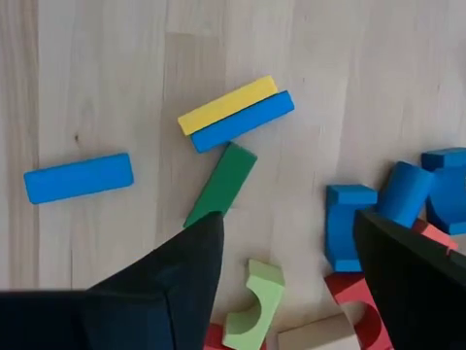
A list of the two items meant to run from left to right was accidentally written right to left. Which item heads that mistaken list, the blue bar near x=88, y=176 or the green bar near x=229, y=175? the green bar
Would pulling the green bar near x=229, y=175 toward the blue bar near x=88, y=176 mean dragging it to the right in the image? no
